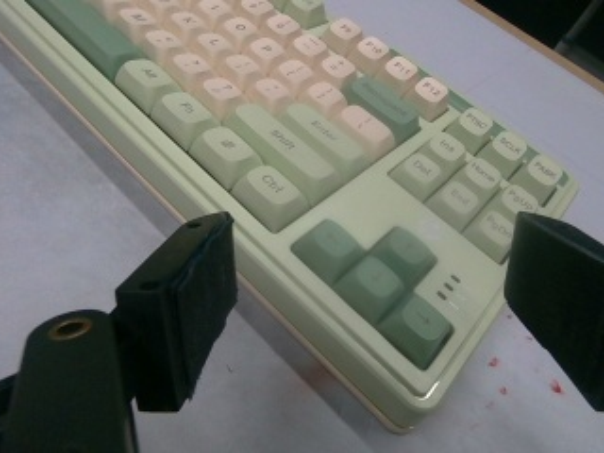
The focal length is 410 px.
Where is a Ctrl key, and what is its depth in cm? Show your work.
Position in the image: (265, 193)
Edges: (246, 174), (293, 220)
Span in the image = √((293 − 246)² + (220 − 174)²) = 66 px
Real span ≈ 2.3 cm
Depth = focal length × real span ÷ span in the image = 410 × 2.3 ÷ 66 = 14.3 cm
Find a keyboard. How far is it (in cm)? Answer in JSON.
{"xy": [280, 123], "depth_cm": 16.3}
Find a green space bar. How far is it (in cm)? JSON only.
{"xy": [114, 42], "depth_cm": 16.6}
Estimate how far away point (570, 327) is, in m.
0.079
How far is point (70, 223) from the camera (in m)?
0.143
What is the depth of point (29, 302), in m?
0.123
